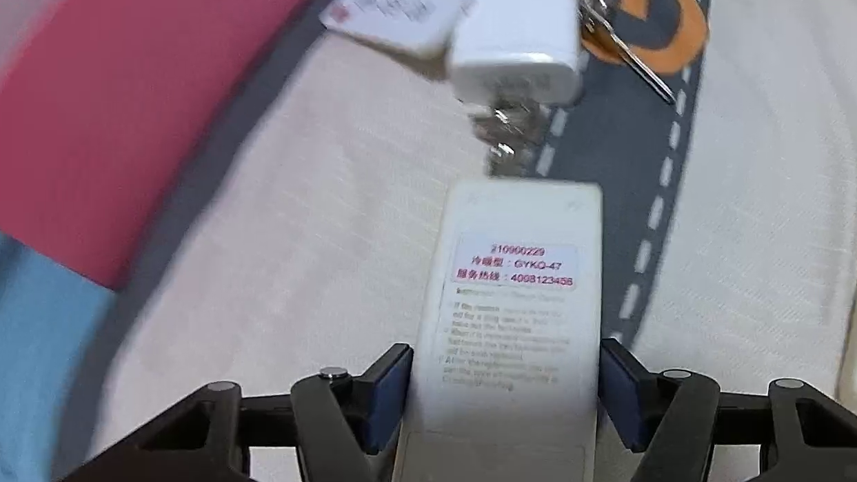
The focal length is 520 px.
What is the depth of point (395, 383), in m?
0.116
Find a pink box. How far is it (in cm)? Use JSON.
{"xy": [129, 90], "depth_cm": 16.2}
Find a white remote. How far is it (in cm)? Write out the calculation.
Position in the image: (512, 303)
Edges: (417, 336), (599, 341)
Apparent size = √((599 - 417)² + (341 - 336)²) = 182 px
Real size ≈ 4.7 cm
Depth = focal length × real size / apparent size = 520 × 4.7 / 182 = 13.4 cm
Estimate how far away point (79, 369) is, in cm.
17.4
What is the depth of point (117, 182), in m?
0.171
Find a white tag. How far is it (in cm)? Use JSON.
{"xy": [398, 10], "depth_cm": 21.3}
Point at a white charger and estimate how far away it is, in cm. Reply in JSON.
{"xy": [520, 42], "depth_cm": 19.3}
